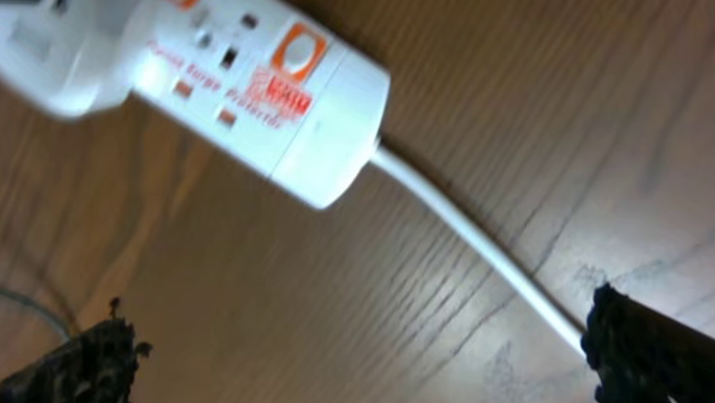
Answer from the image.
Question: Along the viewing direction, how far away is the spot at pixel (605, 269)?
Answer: Around 22.6 centimetres

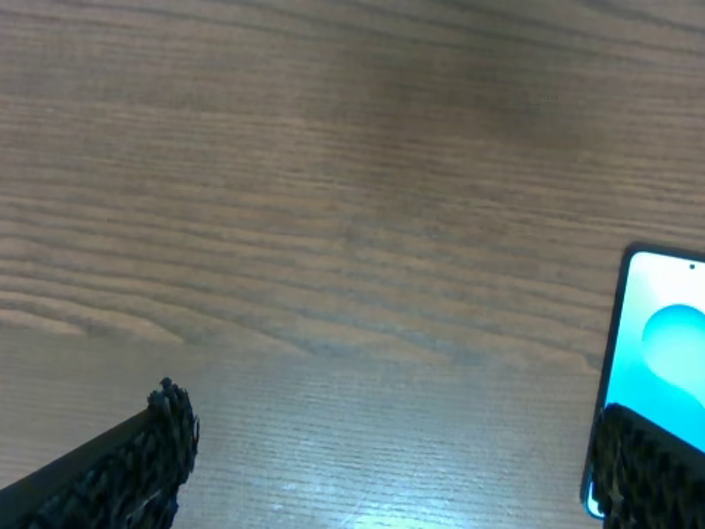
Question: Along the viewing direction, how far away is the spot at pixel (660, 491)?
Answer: Around 7.1 centimetres

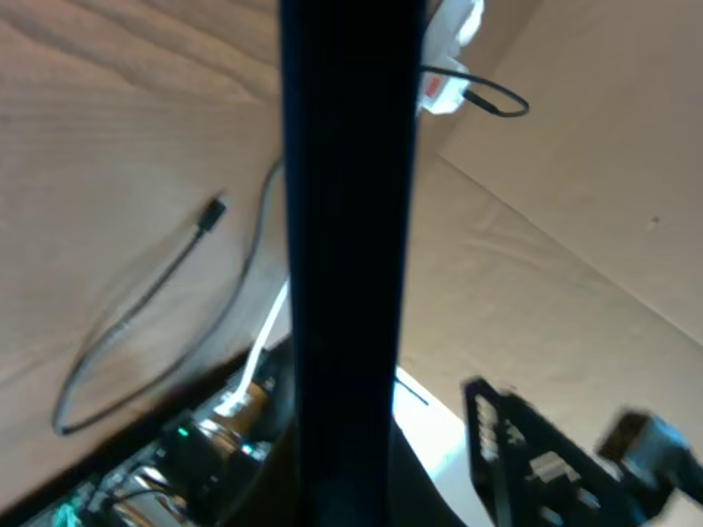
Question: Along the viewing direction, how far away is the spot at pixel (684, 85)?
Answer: Around 72.7 centimetres

